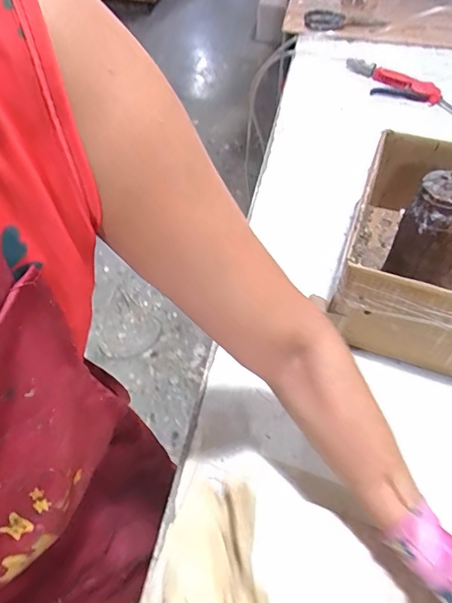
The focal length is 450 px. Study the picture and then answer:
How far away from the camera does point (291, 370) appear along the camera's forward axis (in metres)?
0.341

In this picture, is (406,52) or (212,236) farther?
(406,52)

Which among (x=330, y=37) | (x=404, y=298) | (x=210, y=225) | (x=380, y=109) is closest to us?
(x=210, y=225)

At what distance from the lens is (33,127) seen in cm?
18.7

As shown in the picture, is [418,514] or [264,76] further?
[264,76]

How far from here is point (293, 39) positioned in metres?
1.076

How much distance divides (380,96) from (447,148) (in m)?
0.391

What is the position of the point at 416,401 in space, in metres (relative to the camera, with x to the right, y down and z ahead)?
(0.210, 0.110, 0.490)

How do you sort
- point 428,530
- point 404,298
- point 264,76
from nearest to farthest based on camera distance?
point 428,530
point 404,298
point 264,76

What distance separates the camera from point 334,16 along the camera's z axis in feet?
3.558

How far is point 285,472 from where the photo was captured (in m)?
0.440

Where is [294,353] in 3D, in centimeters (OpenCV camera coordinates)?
(5.2, 3.9, 33.6)

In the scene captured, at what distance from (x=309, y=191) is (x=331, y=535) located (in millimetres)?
1140

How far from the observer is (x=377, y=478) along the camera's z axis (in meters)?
0.346

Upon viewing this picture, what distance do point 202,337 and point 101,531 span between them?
3.743ft

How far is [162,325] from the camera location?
1.598m

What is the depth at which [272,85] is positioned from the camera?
113.0cm

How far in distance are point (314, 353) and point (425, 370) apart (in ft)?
0.760

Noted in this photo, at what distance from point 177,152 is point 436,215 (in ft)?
1.042

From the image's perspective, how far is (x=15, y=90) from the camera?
0.587 feet

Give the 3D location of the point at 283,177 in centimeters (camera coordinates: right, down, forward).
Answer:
(18.5, -39.5, 143.2)

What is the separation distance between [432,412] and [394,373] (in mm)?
56

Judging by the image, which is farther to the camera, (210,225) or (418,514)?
(418,514)
